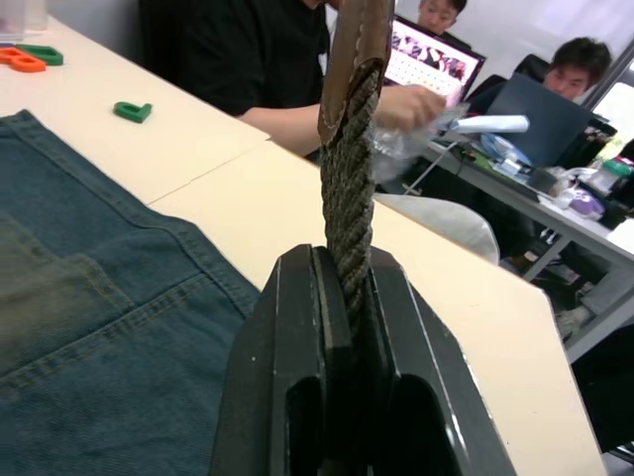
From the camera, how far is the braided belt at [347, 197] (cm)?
The braided belt at [347, 197] sits about 7.3 cm away.
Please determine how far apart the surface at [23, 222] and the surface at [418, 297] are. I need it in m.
My estimate is 0.274 m.
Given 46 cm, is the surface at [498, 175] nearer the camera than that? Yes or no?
No
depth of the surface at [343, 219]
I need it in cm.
Around 7.3 cm.
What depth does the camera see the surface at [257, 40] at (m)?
Somewhere near 0.698 m.
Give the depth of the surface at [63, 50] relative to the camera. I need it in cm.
Its depth is about 49.7 cm.
